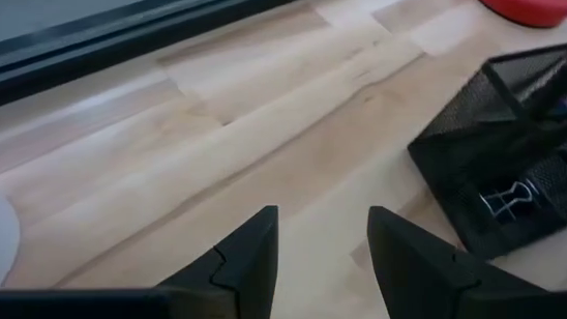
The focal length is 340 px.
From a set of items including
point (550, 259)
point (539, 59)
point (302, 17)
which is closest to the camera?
point (539, 59)

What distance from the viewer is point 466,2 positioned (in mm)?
412

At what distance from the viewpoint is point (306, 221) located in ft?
0.762

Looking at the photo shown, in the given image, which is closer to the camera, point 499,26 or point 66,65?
point 66,65

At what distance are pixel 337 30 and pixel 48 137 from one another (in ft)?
0.883

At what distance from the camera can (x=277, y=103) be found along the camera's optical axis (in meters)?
0.282

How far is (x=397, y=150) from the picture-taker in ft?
0.912

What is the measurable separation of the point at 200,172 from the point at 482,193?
21.2cm

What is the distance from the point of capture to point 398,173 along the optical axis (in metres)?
0.266

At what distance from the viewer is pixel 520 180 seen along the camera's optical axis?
0.265 metres

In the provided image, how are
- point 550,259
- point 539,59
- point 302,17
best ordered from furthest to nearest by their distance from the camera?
point 302,17 → point 550,259 → point 539,59

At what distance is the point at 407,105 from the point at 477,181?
0.318 ft

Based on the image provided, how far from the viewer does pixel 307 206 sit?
238 millimetres

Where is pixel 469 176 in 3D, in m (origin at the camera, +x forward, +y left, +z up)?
(0.240, -0.136, -0.013)

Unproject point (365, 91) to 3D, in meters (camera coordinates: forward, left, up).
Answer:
(0.307, -0.076, 0.062)

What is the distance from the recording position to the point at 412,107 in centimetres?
30.7

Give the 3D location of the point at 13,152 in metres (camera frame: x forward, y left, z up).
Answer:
(0.224, 0.177, 0.004)

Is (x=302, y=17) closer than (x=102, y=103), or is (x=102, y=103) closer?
(x=102, y=103)

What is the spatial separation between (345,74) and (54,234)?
0.256m

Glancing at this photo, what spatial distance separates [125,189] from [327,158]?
14.5cm

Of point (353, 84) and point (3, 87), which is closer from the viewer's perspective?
point (3, 87)

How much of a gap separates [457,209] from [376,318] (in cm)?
10.3

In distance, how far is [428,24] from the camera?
1.237ft
